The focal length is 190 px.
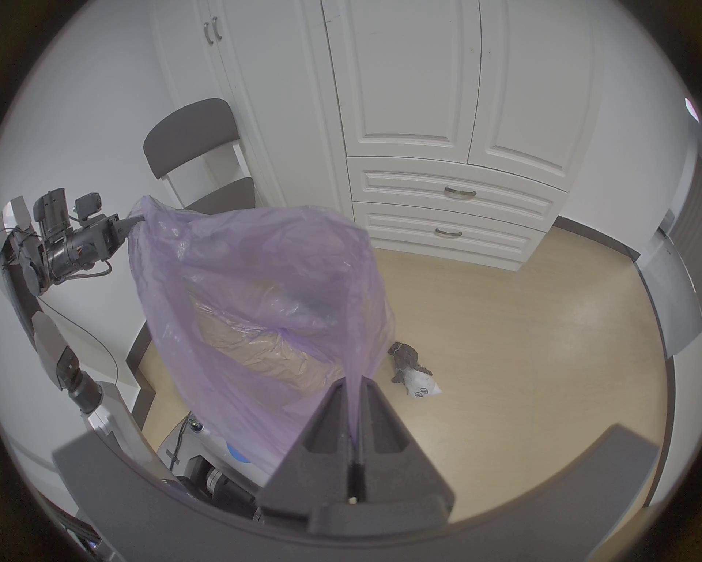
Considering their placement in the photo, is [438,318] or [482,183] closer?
[482,183]

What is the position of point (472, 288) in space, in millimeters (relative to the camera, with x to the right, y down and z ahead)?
(520, 29, 722)

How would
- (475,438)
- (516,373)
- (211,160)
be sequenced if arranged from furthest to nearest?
(211,160)
(516,373)
(475,438)

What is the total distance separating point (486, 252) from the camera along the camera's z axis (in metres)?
0.709

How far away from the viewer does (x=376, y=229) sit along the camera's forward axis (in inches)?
32.32

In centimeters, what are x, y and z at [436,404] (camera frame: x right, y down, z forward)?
(26.7, 38.3, 49.6)

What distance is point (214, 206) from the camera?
542 millimetres

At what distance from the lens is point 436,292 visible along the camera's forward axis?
73.8 centimetres

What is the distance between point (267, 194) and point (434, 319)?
922 mm

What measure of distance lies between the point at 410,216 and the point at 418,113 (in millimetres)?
371

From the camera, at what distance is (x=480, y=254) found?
2.401ft

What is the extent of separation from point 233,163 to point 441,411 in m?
1.267

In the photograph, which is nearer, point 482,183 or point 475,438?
point 475,438

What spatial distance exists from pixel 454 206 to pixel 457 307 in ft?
1.261

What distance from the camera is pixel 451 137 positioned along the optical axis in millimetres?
432

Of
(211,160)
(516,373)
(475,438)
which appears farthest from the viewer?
(211,160)

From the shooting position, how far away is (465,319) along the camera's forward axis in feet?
2.125

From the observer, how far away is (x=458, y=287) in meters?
0.736

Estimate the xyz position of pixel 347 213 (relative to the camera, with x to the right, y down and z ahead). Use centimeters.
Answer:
(-1.1, -29.4, 78.8)

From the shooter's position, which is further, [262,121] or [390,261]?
[390,261]

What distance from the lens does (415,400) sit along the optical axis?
0.515 meters

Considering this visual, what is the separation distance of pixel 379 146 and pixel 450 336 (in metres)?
0.690

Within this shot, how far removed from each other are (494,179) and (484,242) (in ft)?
0.917
